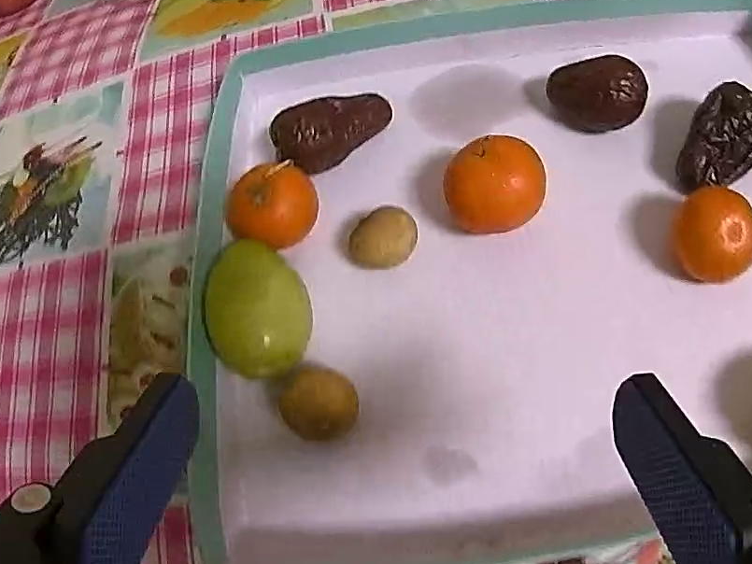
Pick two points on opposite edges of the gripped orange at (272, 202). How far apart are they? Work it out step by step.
Physical span ≈ 3.7 cm
Endpoints: (231, 189), (317, 217)
Apparent span = sqrt((317 - 231)^2 + (217 - 189)^2) = 90 px
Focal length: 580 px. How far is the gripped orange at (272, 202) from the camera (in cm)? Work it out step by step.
Depth = focal length * physical span / apparent span = 580 * 3.7 / 90 = 23.8 cm
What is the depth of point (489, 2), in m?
0.30
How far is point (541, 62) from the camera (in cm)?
27.7
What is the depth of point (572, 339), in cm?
20.3
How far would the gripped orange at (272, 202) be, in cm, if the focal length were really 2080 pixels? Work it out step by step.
Depth = focal length * physical span / apparent span = 2080 * 3.7 / 90 = 85.5 cm
